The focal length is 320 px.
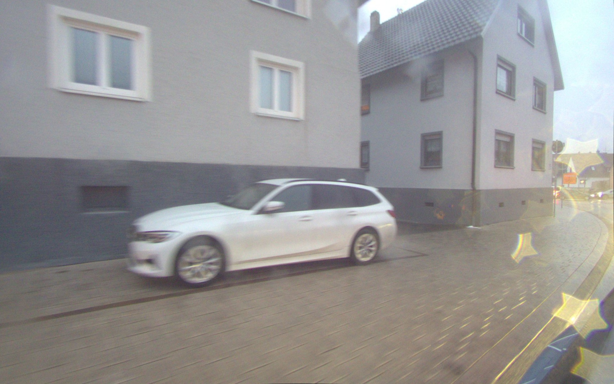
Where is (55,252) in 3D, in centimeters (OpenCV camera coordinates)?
(-392, 98, 503)

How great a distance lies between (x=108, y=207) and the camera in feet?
18.1

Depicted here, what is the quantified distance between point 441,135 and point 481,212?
3.36m

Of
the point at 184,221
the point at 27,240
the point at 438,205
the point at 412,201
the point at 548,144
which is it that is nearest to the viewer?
the point at 184,221

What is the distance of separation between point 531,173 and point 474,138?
4822mm

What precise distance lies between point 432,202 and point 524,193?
428 cm

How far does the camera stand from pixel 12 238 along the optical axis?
4.78 meters

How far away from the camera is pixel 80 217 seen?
17.1 ft

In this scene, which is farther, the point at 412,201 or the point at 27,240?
the point at 412,201

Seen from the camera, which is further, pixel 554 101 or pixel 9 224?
pixel 554 101

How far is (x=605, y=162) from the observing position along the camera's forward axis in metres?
72.1

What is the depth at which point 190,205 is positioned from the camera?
16.4 feet

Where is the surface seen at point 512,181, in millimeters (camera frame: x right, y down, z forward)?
(8634, -280, 13074)

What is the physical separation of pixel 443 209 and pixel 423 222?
926mm

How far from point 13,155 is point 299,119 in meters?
5.16

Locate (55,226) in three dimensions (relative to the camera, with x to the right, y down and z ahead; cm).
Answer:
(-392, 58, 503)

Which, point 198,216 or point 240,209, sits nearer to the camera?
point 198,216

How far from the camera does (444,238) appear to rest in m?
8.57

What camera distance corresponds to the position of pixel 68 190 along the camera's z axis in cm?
514

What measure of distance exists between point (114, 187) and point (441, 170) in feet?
37.7

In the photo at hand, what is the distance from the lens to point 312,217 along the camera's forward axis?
4987mm

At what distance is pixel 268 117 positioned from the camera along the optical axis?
274 inches

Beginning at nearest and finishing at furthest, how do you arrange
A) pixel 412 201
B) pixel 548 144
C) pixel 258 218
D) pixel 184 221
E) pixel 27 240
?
1. pixel 184 221
2. pixel 258 218
3. pixel 27 240
4. pixel 412 201
5. pixel 548 144
